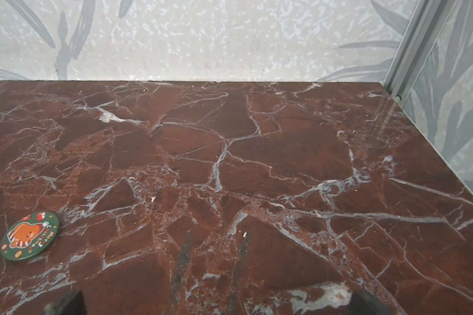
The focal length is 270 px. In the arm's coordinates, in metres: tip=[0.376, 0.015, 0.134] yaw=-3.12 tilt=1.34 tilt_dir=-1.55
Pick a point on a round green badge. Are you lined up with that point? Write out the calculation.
Round green badge: at (33, 231)
Spot straight below the gripper: below the picture
Gap right in the picture ≈ -0.166 m
Gap up in the picture ≈ 0.110 m
Picture right, in the arm's axes = (cos(yaw), sin(yaw)) = (cos(-3.12), sin(-3.12)) = (-1.000, -0.022)
Picture up, in the arm's axes = (-sin(yaw), cos(yaw)) = (0.022, -1.000)
Move = gap right × picture right + gap up × picture up = -0.166 × (-1.000, -0.022) + 0.110 × (0.022, -1.000) = (0.168, -0.106) m
Target = tip + move = (0.376, 0.015) + (0.168, -0.106) = (0.544, -0.091) m
Distance to move = √(0.168² + (-0.106)²) = 0.199 m
Lined up (within 0.02 m)? 0.199 ≥ 0.02, so no
